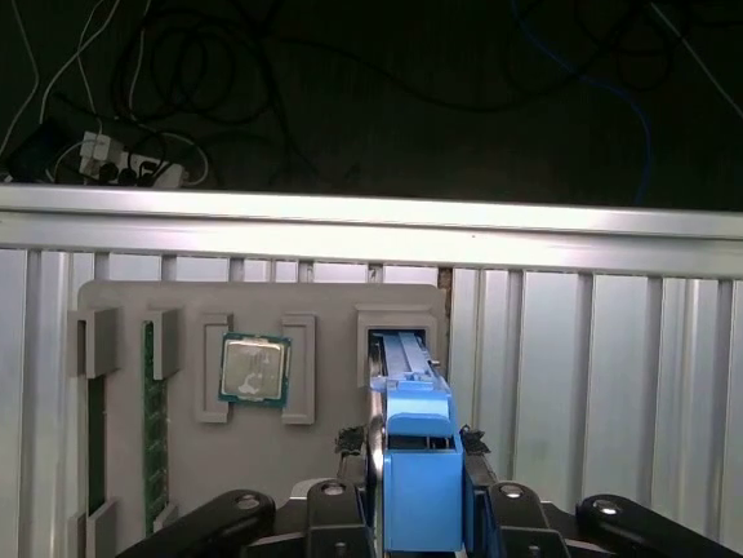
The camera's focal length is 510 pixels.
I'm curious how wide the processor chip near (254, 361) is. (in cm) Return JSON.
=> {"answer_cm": 3.5}
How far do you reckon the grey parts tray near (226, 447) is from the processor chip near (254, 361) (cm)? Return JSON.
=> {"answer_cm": 5.6}
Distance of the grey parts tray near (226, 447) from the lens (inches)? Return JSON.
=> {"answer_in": 11.2}
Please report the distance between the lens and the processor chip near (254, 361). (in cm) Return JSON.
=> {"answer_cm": 27.1}
